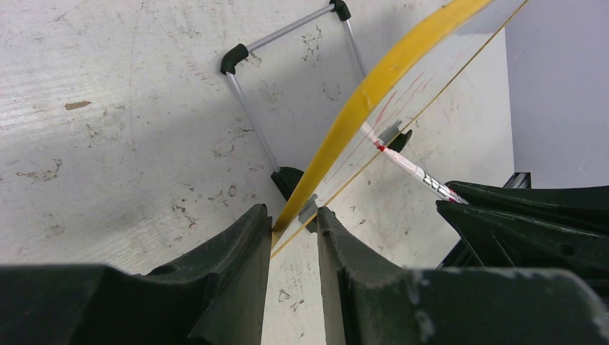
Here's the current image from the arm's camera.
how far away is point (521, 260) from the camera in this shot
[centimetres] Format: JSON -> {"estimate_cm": 22.7}
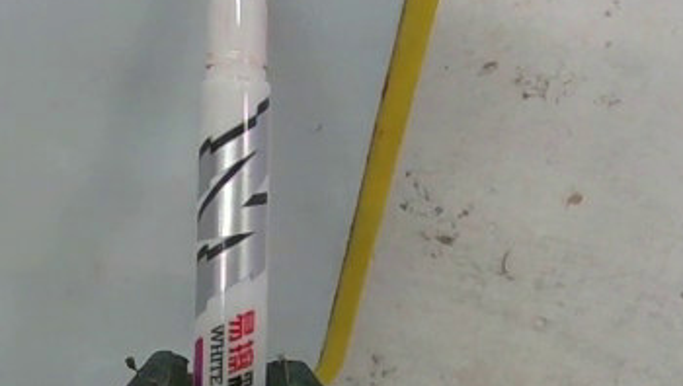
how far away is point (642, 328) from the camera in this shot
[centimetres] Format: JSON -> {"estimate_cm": 25.0}
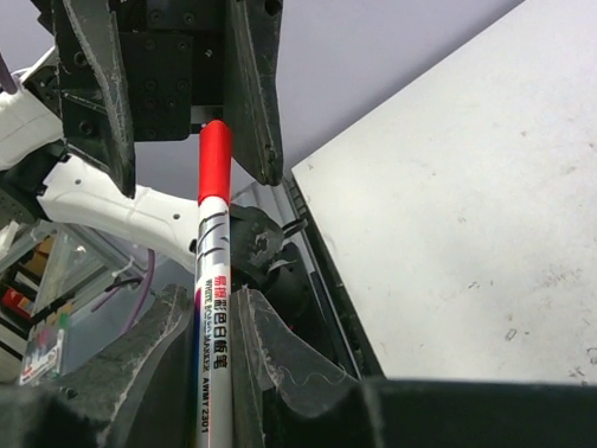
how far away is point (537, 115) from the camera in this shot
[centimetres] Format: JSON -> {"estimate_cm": 58.8}
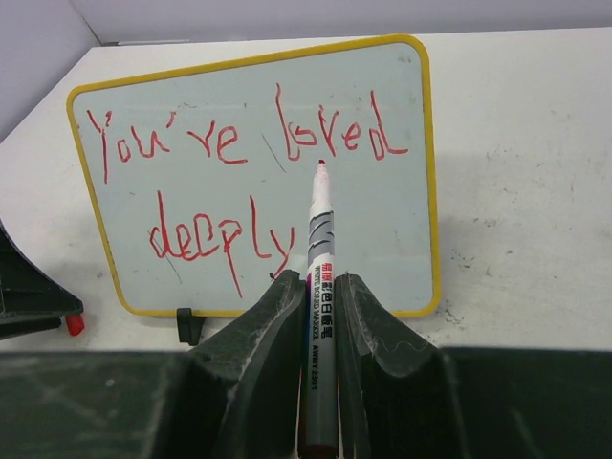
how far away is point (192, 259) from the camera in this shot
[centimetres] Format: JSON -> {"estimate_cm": 37.1}
